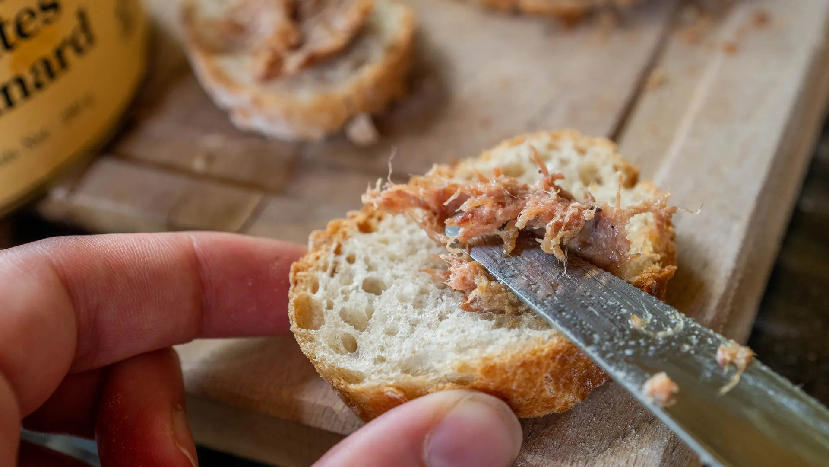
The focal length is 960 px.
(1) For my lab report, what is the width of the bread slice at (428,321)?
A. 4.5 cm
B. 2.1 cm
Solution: A.
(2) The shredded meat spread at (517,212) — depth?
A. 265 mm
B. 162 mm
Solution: B.
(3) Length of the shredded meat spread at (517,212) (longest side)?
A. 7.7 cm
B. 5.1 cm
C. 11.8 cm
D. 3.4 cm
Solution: B.
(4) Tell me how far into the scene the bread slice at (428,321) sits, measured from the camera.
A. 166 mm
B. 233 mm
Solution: A.
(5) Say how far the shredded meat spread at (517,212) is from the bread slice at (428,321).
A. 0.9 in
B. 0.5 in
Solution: A.
